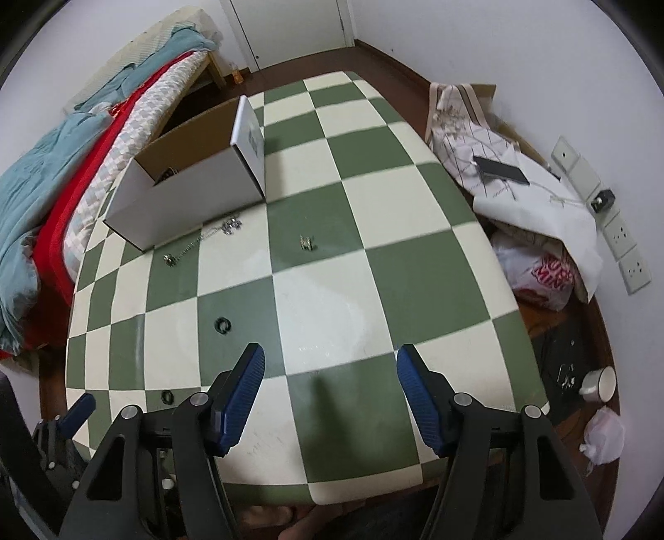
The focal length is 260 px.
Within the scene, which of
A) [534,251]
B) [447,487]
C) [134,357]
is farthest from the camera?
[534,251]

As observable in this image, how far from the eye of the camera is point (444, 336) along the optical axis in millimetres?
161

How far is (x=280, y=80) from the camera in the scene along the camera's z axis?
4.453 feet

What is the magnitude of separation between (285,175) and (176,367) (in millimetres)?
217

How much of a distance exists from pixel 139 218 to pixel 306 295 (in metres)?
0.201

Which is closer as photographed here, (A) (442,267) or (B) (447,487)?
(B) (447,487)

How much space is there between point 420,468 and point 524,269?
1.808 ft

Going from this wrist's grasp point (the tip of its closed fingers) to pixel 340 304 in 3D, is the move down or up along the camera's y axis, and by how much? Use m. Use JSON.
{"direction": "up", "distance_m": 0.021}

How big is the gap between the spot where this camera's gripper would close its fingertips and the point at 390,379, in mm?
54

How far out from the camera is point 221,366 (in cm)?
18.1

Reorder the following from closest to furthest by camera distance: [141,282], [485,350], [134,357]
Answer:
[485,350]
[134,357]
[141,282]

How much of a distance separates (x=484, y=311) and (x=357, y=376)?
10.3 centimetres

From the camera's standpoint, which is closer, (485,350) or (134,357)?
(485,350)

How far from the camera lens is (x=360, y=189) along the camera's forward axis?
0.735ft

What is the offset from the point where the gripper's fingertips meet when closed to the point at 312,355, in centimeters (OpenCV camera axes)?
(-1.4, 1.4, 4.4)

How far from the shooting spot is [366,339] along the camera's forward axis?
0.171 meters

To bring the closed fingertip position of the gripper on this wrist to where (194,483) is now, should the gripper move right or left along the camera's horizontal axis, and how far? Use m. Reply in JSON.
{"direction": "left", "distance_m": 0.034}

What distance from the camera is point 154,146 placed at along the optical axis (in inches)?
9.54

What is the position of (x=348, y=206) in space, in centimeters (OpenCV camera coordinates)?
(1.6, -6.7, 21.8)

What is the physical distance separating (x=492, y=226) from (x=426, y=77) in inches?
38.40

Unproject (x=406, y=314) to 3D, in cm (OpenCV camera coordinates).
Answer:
(5.3, 2.2, 17.2)

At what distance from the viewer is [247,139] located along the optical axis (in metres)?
0.209

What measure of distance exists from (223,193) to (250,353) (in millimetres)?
178

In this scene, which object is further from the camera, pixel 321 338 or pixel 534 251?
pixel 534 251

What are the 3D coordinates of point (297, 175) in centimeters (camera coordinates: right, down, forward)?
(-3.4, -11.1, 24.7)

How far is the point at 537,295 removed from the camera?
47.7cm

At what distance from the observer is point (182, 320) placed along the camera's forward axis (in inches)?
8.03
